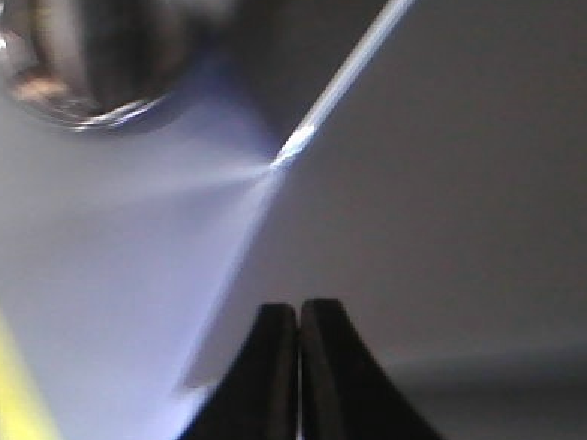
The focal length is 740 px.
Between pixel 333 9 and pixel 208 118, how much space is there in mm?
449

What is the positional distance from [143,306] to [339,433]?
1.034 meters

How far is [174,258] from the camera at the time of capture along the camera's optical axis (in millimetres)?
1109

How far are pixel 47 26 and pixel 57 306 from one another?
1.317 ft

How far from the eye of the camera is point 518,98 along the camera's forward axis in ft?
1.446

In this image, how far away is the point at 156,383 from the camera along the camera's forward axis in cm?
106.8

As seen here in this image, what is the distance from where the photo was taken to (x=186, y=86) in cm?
113.6

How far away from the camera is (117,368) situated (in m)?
1.062

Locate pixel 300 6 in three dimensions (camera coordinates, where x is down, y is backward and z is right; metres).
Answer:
(-0.229, -0.783, 0.007)

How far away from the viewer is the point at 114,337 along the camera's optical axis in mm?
1065

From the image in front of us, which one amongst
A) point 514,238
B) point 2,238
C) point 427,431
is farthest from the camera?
point 2,238

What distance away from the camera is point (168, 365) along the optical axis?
1.081 meters

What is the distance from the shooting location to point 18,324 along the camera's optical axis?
1.041 m

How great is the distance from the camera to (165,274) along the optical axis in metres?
1.102

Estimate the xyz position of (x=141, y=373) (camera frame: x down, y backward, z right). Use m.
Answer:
(0.216, -1.067, -0.215)

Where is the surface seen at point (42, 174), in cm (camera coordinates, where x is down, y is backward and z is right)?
(-6.6, -107.5, -36.3)

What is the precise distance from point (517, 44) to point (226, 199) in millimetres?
720

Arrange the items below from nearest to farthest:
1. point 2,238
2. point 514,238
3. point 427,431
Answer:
point 427,431, point 514,238, point 2,238

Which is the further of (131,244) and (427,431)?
(131,244)

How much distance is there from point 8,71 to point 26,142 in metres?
0.107

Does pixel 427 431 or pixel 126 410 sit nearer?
pixel 427 431
